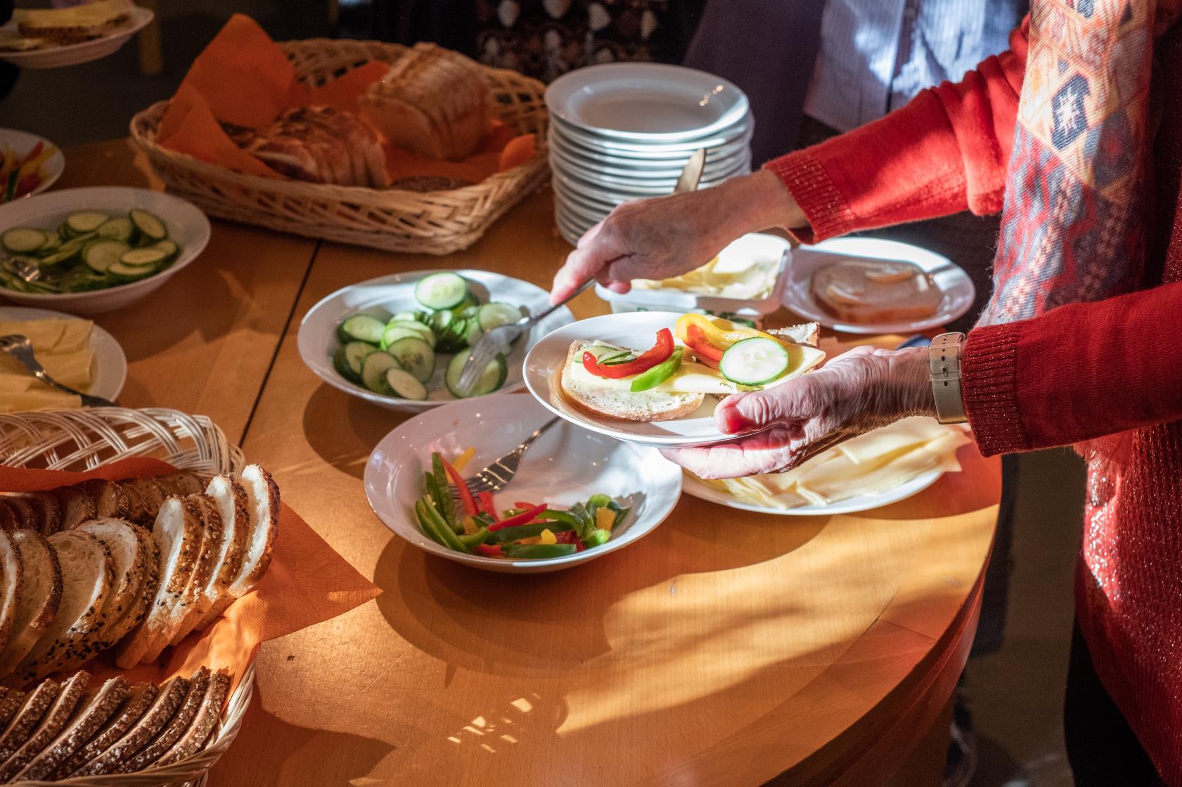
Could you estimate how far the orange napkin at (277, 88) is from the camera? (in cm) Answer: That's 164.4 cm.
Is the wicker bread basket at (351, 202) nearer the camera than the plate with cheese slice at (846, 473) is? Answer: no
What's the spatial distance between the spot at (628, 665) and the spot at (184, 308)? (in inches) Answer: 22.8 in or so.
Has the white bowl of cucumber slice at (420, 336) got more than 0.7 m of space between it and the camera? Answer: yes
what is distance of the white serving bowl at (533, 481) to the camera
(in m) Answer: The camera is 1.159 m from the white serving bowl at (533, 481).
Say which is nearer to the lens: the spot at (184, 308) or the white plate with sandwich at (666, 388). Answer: The closer one is the white plate with sandwich at (666, 388).
